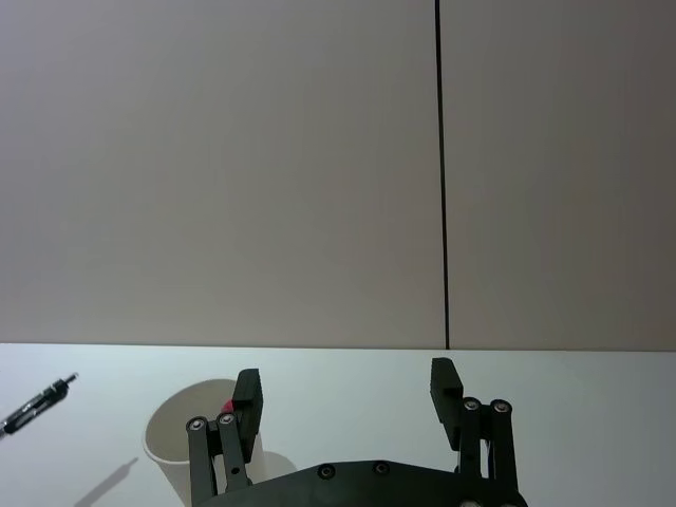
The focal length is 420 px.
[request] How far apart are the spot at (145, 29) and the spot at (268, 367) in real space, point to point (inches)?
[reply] 16.9 inches
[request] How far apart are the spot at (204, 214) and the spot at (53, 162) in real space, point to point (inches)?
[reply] 8.2 inches
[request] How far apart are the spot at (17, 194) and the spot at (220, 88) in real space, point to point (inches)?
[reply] 13.6 inches
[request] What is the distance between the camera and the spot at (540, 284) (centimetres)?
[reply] 49.1 centimetres
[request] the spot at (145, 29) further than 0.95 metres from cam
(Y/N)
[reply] N
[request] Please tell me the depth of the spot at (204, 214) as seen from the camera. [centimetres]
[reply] 53.1 centimetres
